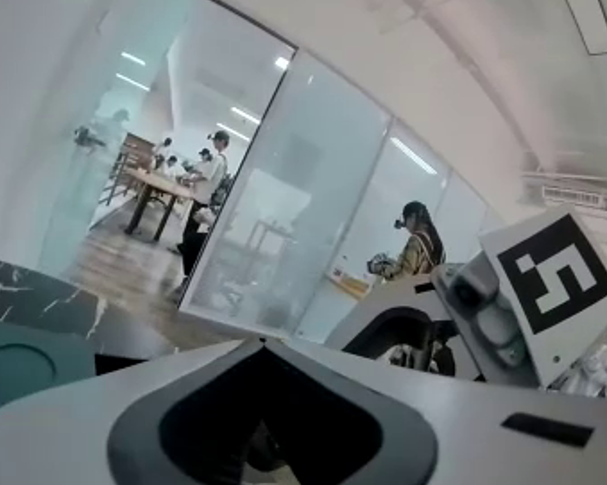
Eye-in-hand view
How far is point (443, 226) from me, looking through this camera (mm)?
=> 3085 millimetres
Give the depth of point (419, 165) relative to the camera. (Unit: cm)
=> 269.1 centimetres
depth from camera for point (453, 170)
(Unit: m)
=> 2.931 metres
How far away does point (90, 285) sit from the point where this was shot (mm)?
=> 1677 millimetres
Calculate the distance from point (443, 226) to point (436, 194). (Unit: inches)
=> 16.9 inches
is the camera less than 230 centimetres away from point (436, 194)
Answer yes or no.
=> no
